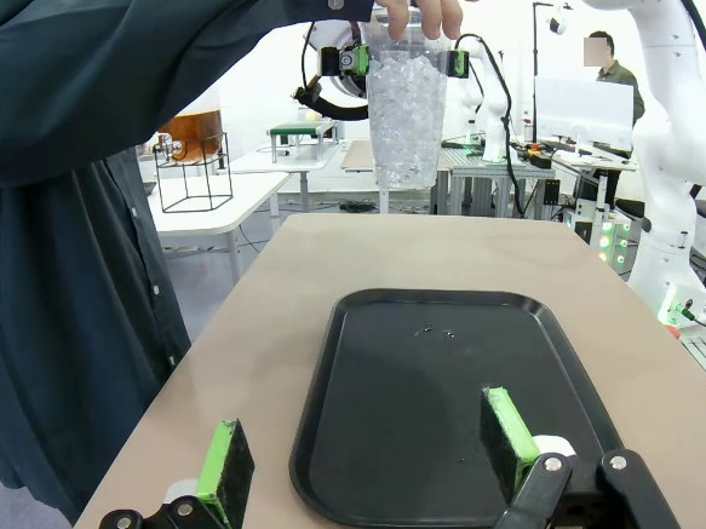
camera depth of the drink @ (190, 130) (cm):
93
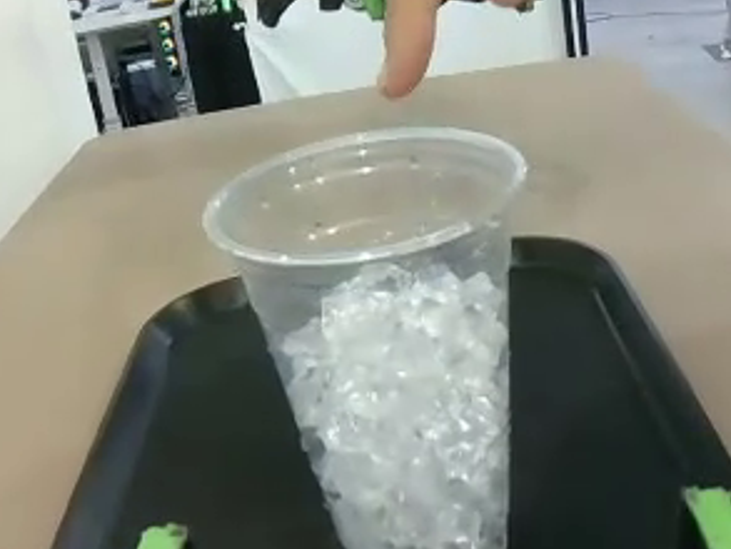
camera depth of the cup @ (387, 360) (cm):
24
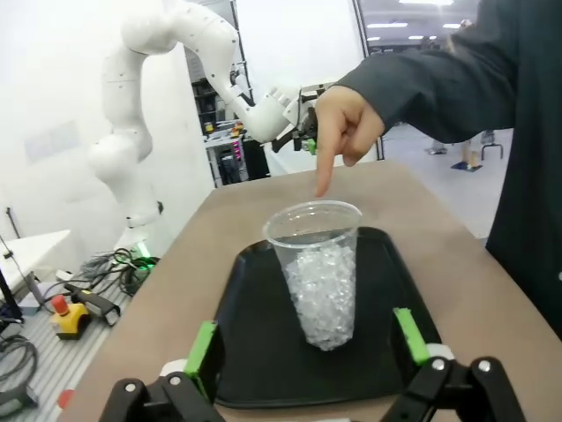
camera depth of the point at (335, 368) (cm):
30
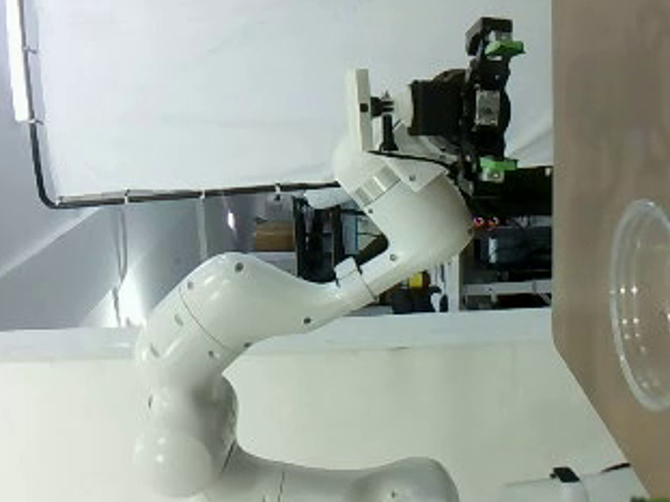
camera depth of the point at (574, 67) (cm):
87
